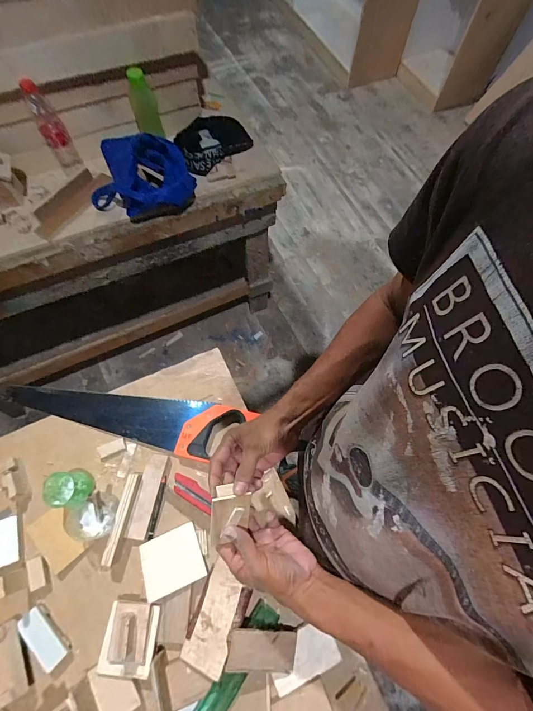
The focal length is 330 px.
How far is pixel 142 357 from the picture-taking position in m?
1.473

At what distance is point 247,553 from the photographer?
39.9 centimetres

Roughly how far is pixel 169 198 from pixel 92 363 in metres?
0.921

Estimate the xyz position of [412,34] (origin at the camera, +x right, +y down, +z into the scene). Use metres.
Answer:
(0.913, -2.005, 2.031)

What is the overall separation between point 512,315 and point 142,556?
61.7cm

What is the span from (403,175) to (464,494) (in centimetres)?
215.6

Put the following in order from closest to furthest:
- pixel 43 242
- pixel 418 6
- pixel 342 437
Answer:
pixel 342 437 → pixel 43 242 → pixel 418 6

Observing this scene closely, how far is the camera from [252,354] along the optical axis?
1.495m

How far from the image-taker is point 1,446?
1.999 feet

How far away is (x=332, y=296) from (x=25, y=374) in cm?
136.4

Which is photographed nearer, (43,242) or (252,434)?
(252,434)

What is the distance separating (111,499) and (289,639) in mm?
362

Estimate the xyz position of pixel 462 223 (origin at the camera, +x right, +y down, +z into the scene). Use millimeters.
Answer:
(131, -88, 218)

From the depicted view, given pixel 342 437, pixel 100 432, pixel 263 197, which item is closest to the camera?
pixel 342 437

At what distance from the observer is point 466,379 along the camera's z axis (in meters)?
0.204

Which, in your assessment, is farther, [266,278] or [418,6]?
[418,6]

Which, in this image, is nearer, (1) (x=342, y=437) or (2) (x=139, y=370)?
(1) (x=342, y=437)

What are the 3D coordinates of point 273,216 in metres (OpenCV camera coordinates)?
(0.023, -0.464, 1.087)

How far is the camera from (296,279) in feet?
5.403

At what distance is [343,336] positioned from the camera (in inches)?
18.05

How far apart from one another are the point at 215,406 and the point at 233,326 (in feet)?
3.063

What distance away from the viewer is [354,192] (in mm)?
1839

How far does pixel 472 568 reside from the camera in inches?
8.59
